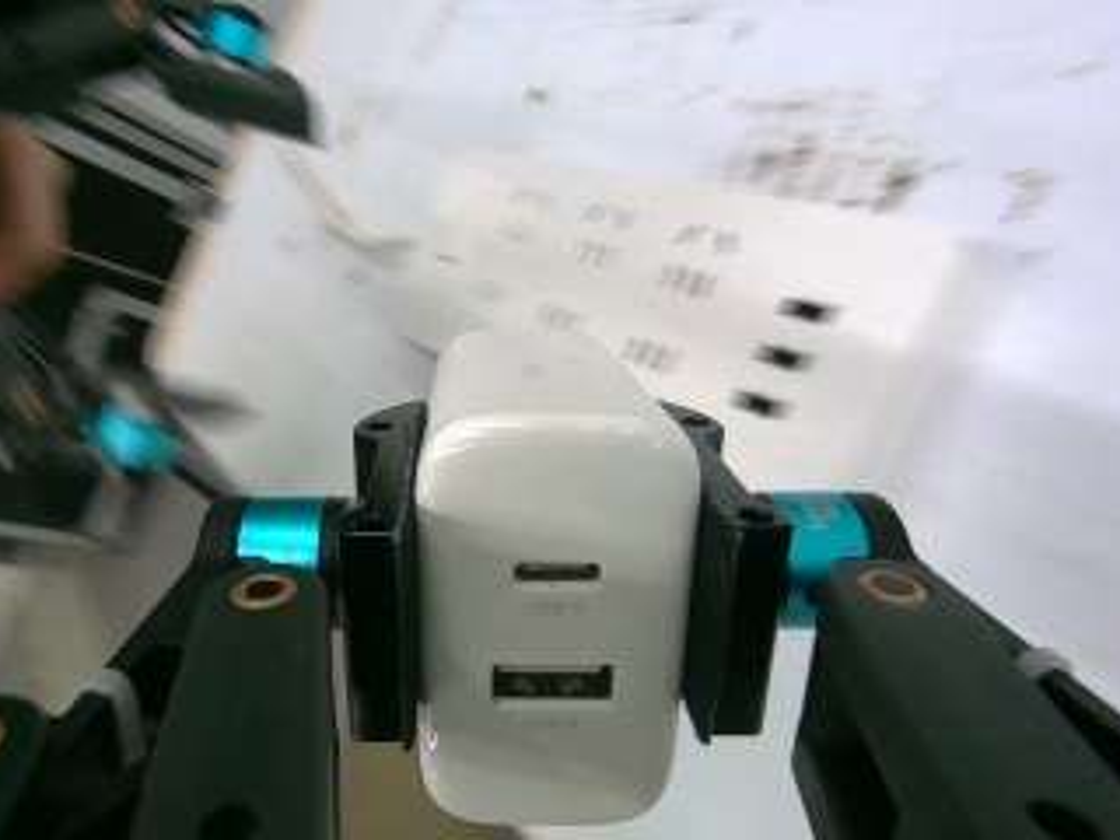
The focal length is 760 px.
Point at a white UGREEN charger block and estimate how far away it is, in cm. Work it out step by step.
Location: (558, 481)
Opposite edges: (421, 577), (687, 577)
Span in pixels = 687 - 421 = 266 px
True span ≈ 2.9 cm
Depth = focal length · true span / span in pixels = 760 · 2.9 / 266 = 8.3 cm
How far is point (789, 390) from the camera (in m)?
0.199
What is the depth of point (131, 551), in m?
2.604
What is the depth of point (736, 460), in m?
0.205
